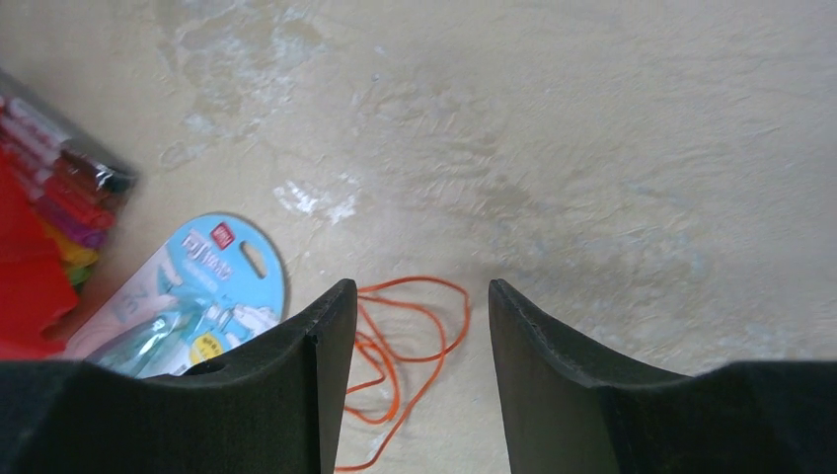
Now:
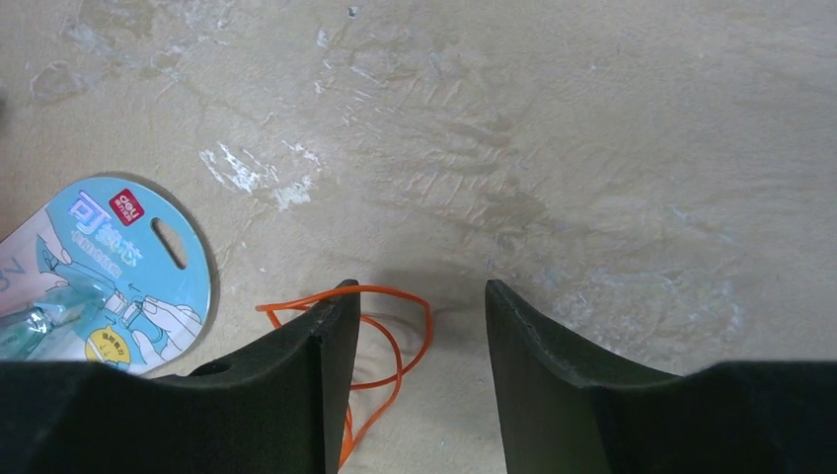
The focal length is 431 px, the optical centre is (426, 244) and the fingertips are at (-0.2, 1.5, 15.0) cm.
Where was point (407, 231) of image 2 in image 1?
[428, 227]
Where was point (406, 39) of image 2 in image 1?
[413, 90]
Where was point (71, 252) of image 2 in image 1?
[182, 275]
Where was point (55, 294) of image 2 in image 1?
[171, 308]
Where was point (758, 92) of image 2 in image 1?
[670, 90]
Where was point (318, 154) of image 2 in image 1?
[358, 179]
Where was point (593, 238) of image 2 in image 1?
[569, 213]
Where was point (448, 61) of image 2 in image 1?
[444, 101]
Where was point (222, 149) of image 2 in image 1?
[290, 184]
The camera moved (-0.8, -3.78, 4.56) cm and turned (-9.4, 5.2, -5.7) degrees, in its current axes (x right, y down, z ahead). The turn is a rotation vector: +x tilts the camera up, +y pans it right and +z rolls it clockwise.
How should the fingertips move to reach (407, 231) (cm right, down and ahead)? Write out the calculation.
Match in image 1: (428, 227)
Lens distortion: small
Without the rotation = (428, 227) rotated by (9.4, -5.2, 5.7) degrees = (394, 153)
Parallax in y = 153 − 231 = -78 px
Pixels from centre = 153 − 244 = -91 px
Depth = (focal length × move down − pixels from centre × move ahead) ÷ parallax = (431 × (-3.78) − (-91) × 4.56) ÷ (-78) = (-1629.18 − (-414.96)) ÷ (-78) = -1214.22 ÷ (-78) = 15.6 cm
Right of the camera = (x − centre x) × depth ÷ focal length = (407 − 426) × 15.6 ÷ 431 = -0.7 cm
Down from the camera = (y − centre y) × depth ÷ focal length = (231 − 244) × 15.6 ÷ 431 = -0.5 cm
From the fingertips = (right, down, depth) − fingertips = (-0.7, -0.5, 15.6) − (-0.2, 1.5, 15.0) = (-0.5, -2.0, 0.6) cm
Between the fingers? no
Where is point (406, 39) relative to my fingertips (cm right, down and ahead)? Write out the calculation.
Match in image 1: (413, 90)
Lens distortion: small
Without the rotation = (413, 90) rotated by (9.4, -5.2, 5.7) degrees = (391, 1)
Parallax in y = 1 − 39 = -38 px
Pixels from centre = 1 − 244 = -243 px
Depth = (focal length × move down − pixels from centre × move ahead) ÷ parallax = (431 × (-3.78) − (-243) × 4.56) ÷ (-38) = (-1629.18 − (-1108.08)) ÷ (-38) = -521.1 ÷ (-38) = 13.7 cm
Right of the camera = (x − centre x) × depth ÷ focal length = (406 − 426) × 13.7 ÷ 431 = -0.6 cm
Down from the camera = (y − centre y) × depth ÷ focal length = (39 − 244) × 13.7 ÷ 431 = -6.5 cm
From the fingertips = (right, down, depth) − fingertips = (-0.6, -6.5, 13.7) − (-0.2, 1.5, 15.0) = (-0.4, -8.0, -1.3) cm
Between the fingers? no
